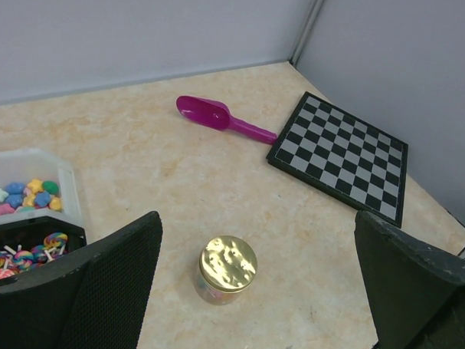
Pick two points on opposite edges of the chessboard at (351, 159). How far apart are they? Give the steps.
Real size ≈ 31.4 cm
Edges: (285, 125), (404, 187)
Size in pixels = √((404 − 285)² + (187 − 125)²) = 134 px
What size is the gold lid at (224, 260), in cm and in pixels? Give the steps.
Real size ≈ 8.0 cm
Edges: (206, 246), (251, 281)
Size in pixels = √((251 − 206)² + (281 − 246)²) = 57 px
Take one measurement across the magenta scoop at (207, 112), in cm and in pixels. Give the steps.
Real size ≈ 19.5 cm
Edges: (176, 103), (263, 128)
Size in pixels = √((263 − 176)² + (128 − 103)²) = 91 px
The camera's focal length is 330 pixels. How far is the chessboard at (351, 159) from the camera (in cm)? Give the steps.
Distance from the camera = focal length × real size ÷ size in pixels = 330 × 31.4 ÷ 134 = 77.3 cm
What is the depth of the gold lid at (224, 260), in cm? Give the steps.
Distance from the camera = focal length × real size ÷ size in pixels = 330 × 8.0 ÷ 57 = 46.3 cm
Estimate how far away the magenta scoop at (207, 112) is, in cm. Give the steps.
Distance from the camera = focal length × real size ÷ size in pixels = 330 × 19.5 ÷ 91 = 70.7 cm
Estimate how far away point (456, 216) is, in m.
0.857
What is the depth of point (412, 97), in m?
0.848
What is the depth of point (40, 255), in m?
0.434
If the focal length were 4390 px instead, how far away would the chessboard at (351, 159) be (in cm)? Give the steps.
Distance from the camera = focal length × real size ÷ size in pixels = 4390 × 31.4 ÷ 134 = 1028.7 cm
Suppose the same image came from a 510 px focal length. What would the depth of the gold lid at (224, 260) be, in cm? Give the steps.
Distance from the camera = focal length × real size ÷ size in pixels = 510 × 8.0 ÷ 57 = 71.6 cm
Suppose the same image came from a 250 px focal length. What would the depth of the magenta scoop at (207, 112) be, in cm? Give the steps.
Distance from the camera = focal length × real size ÷ size in pixels = 250 × 19.5 ÷ 91 = 53.6 cm
